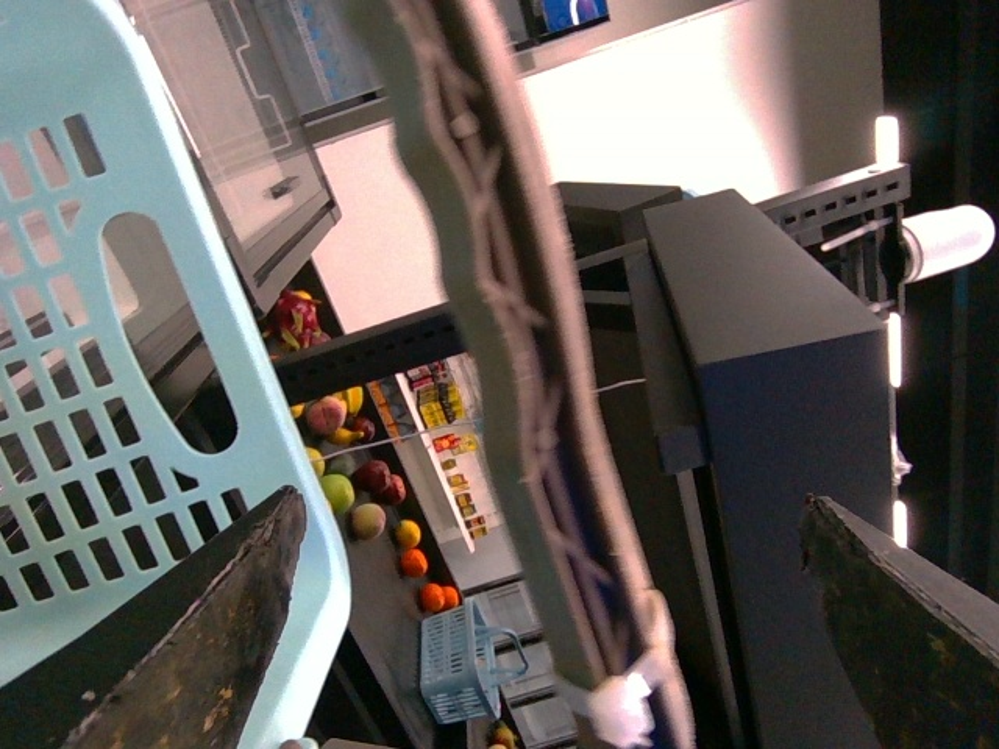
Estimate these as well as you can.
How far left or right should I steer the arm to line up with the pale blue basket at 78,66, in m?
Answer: Just about 0.179 meters to the left.
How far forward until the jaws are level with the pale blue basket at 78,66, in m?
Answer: Still 0.205 meters.
